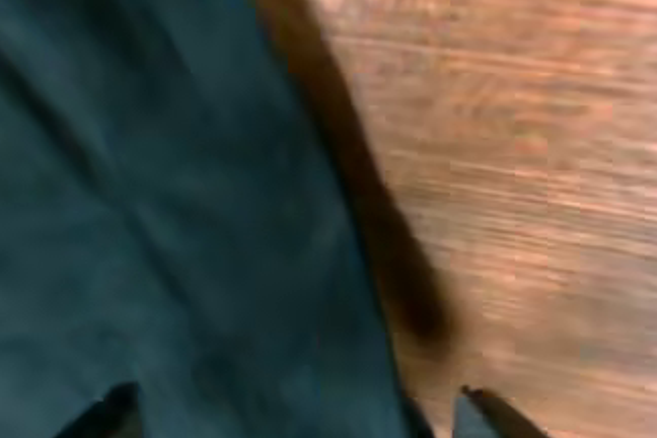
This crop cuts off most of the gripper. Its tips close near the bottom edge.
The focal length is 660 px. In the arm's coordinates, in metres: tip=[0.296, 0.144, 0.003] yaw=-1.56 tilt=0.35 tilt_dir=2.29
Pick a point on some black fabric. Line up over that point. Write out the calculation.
Black fabric: pixel (11, 217)
Going straight down, the gripper lands at: (327, 371)
Gap right in the picture ≈ -0.053 m
Gap up in the picture ≈ 0.018 m
Picture right, in the arm's axes = (cos(yaw), sin(yaw)) = (cos(-1.56), sin(-1.56)) = (0.011, -1.000)
Picture up, in the arm's axes = (-sin(yaw), cos(yaw)) = (1.000, 0.011)
Move = gap right × picture right + gap up × picture up = -0.053 × (0.011, -1.000) + 0.018 × (1.000, 0.011) = (0.017, 0.053) m
Goal = tip + move = (0.296, 0.144) + (0.017, 0.053) = (0.313, 0.197) m
Distance to move = √(0.017² + 0.053²) = 0.056 m
Lined up to begin with (within 0.02 m)? 0.056 ≥ 0.02, so no
